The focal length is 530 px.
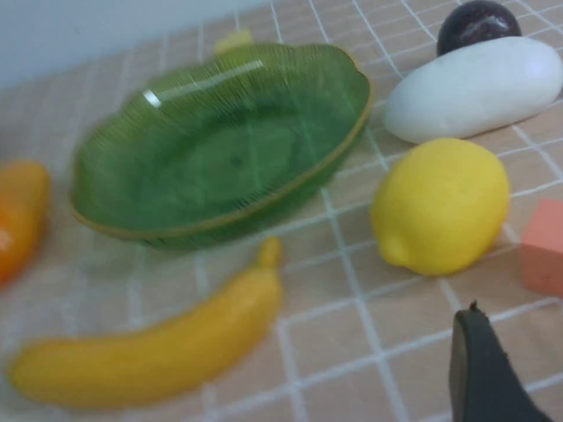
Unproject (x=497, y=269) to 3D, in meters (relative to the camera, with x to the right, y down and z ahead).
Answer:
(0.116, 0.031, 0.278)

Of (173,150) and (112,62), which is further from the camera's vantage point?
(112,62)

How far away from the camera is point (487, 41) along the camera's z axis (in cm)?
35.7

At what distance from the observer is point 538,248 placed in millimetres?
239

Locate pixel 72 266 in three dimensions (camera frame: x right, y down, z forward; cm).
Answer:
(-15.7, 4.2, 41.7)

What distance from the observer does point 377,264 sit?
12.25 inches

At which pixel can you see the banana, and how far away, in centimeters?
(153, 346), 28.5 centimeters

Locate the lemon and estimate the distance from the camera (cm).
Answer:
(441, 206), 25.3 cm

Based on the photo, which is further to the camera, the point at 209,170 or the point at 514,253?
the point at 209,170

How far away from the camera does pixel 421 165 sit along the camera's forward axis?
26.9 cm

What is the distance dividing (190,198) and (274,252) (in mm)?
127

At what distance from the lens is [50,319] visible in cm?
38.2

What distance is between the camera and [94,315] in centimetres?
36.9

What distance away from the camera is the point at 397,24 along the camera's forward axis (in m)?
0.555

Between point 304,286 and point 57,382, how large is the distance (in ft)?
0.476

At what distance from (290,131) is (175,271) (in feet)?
0.528

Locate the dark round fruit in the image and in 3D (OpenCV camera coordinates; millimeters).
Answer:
(479, 24), at (144, -136, 381)

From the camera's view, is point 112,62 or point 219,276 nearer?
point 219,276

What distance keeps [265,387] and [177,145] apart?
0.276m

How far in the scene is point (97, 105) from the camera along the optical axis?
630 millimetres

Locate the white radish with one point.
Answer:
(474,88)

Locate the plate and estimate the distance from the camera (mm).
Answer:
[217, 146], 477 mm
